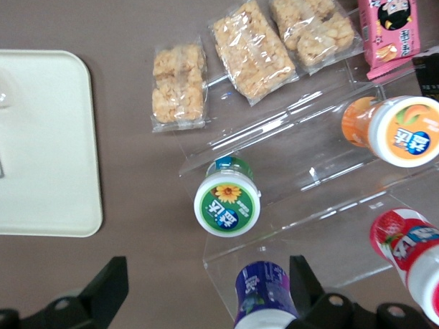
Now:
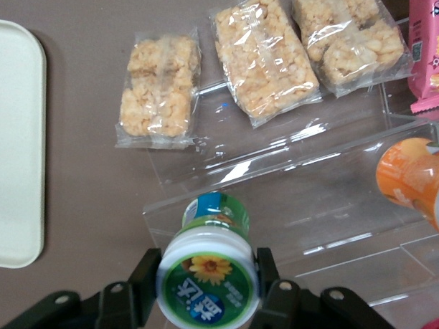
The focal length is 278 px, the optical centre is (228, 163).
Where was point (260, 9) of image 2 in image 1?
[246, 16]
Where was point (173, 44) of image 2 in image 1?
[184, 51]
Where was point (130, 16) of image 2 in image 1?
[148, 33]
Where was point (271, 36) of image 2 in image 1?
[256, 36]
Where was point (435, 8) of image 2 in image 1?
[372, 1]
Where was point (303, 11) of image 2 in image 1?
[278, 13]
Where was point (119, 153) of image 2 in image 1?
[152, 139]
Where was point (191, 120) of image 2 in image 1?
[204, 106]
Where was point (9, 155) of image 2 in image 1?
[70, 152]
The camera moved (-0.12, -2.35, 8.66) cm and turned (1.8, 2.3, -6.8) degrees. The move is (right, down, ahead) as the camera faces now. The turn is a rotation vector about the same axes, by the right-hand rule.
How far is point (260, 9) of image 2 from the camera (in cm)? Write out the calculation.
Match in image 1: (246, 16)
Lens distortion: small
Corrected for the turn = (246, 16) rotated by (-1.8, -2.3, 6.8) degrees = (251, 30)
Parallax in y = 30 - 9 = 21 px
Pixels from centre = 30 - 163 = -133 px
Depth = (focal length * move down - pixels from centre * move ahead) / parallax = (278 * (-2.35) - (-133) * 8.66) / 21 = (-653.3 - (-1151.78)) / 21 = 498.48 / 21 = 23.7 cm
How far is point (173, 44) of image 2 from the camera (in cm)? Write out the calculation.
Match in image 1: (184, 51)
Lens distortion: small
Corrected for the turn = (184, 51) rotated by (-1.8, -2.3, 6.8) degrees = (186, 55)
Parallax in x = 186 - 173 = 13 px
Pixels from centre = 186 - 228 = -42 px
Depth = (focal length * move right - pixels from centre * move ahead) / parallax = (278 * (-0.12) - (-42) * 8.66) / 13 = (-33.36 - (-363.72)) / 13 = 330.36 / 13 = 25.4 cm
